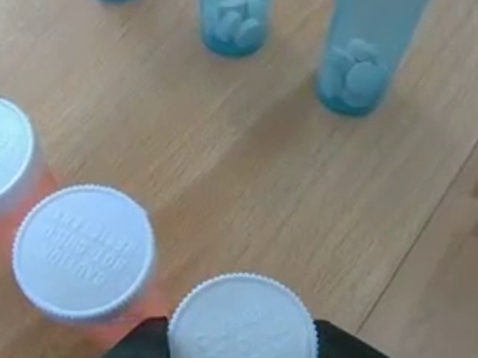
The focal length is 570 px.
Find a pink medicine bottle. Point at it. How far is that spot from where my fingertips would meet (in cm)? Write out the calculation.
Where the fingertips would meet: pixel (247, 348), depth ≈ 11.0 cm
Pink medicine bottle: pixel (84, 245), depth ≈ 10.3 cm
Forward = object depth - fingertip depth = 10.3 - 11.0 = -0.7 cm
Right of the fingertips ≈ -3.0 cm
Down from the fingertips ≈ -2.0 cm
Straight-line distance = sqrt(forward^2 + right^2 + down^2) = sqrt((-0.7)^2 + (-3.0)^2 + (-2.0)^2) = 3.7 cm
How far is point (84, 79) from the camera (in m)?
0.187
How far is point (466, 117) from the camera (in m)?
0.175
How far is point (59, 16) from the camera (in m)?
0.196
